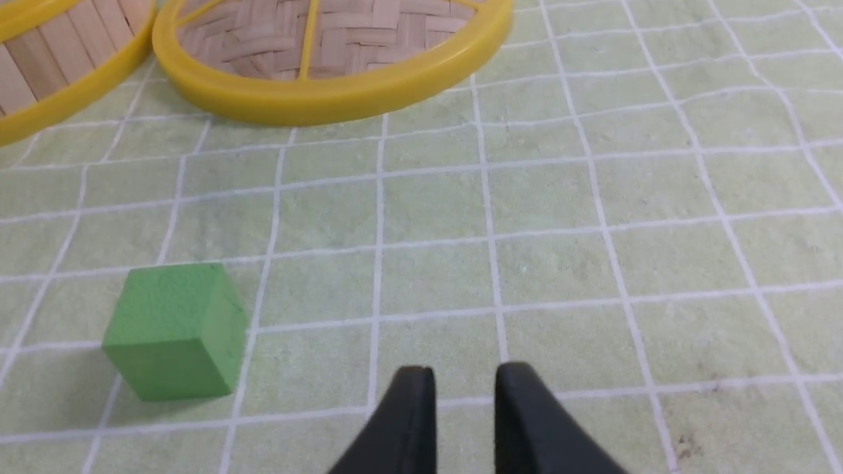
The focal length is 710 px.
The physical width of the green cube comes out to 5.1 cm.
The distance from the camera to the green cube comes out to 23.6 cm.
